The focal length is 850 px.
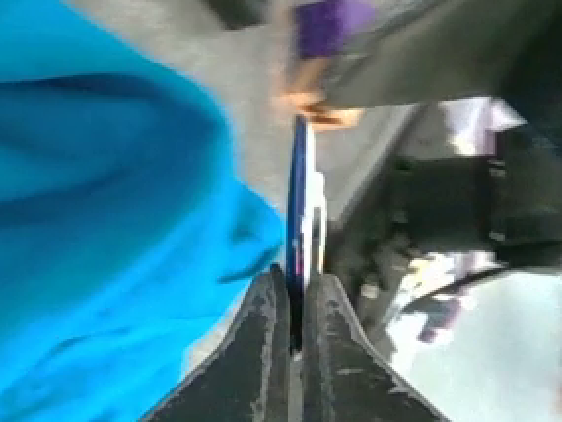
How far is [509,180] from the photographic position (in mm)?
488

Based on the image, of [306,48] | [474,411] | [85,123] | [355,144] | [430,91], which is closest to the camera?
[430,91]

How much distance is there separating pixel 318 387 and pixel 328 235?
0.403m

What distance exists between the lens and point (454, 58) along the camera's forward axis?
0.174 metres

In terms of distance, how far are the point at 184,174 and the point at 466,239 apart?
0.345 metres

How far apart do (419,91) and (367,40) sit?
2.9 centimetres

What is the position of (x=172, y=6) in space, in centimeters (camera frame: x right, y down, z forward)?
(-5.0, -9.5, 39.6)

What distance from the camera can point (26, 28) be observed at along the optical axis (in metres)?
0.207

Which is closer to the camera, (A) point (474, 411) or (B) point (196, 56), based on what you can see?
(B) point (196, 56)

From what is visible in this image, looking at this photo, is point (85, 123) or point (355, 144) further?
point (355, 144)

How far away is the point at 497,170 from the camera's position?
1.650 ft

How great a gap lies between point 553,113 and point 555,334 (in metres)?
0.682

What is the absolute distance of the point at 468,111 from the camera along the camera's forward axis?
25.63 inches

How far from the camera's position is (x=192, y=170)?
204 mm

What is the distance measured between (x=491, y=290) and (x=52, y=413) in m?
0.469

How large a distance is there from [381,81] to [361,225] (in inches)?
14.02

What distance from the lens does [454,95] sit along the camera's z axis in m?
0.191

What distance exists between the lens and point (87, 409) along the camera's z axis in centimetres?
32.5

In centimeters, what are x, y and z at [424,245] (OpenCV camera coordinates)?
(9.2, 2.2, 54.0)

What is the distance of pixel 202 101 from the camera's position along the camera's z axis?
20.2cm

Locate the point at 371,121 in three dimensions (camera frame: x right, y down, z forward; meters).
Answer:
(0.059, -0.058, 0.545)

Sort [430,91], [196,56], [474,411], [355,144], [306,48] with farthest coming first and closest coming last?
[474,411] → [355,144] → [306,48] → [196,56] → [430,91]

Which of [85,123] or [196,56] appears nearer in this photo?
[85,123]
